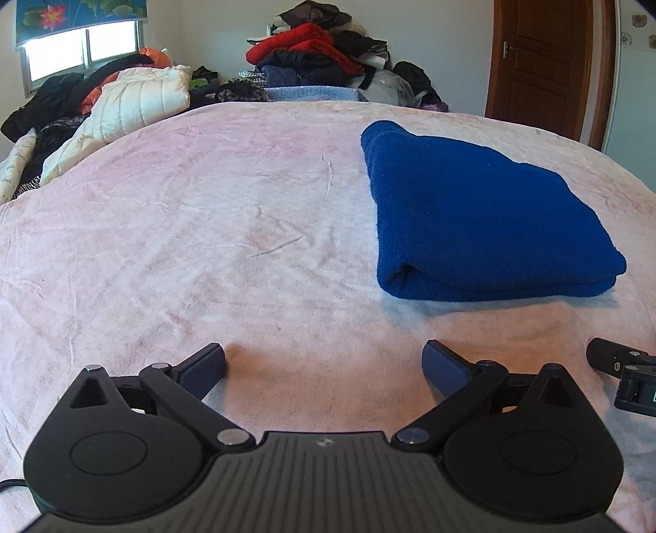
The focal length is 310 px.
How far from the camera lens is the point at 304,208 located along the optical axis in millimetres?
254

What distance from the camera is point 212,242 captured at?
213mm

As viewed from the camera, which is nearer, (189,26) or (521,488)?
(521,488)

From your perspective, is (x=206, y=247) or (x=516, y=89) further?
(x=516, y=89)

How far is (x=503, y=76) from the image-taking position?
1.696 meters

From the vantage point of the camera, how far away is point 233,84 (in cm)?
72.6

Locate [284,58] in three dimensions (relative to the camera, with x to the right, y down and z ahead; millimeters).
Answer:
(-225, -1245, 1456)

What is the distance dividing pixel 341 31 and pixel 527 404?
218.4 cm

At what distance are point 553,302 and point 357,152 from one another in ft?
0.947

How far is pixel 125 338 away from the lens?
0.144m

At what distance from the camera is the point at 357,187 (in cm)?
28.6

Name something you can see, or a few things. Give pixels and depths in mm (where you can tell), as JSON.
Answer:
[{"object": "blue garment", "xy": [484, 229]}, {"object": "pink blanket", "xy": [204, 245], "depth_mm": 211}]

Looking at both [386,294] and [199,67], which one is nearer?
[386,294]

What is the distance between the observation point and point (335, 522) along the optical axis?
38mm

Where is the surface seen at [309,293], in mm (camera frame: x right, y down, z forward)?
(-8, 12, 174)

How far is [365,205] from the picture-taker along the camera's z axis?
0.255 meters

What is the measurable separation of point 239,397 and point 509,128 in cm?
75.6

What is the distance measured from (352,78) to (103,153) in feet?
5.459
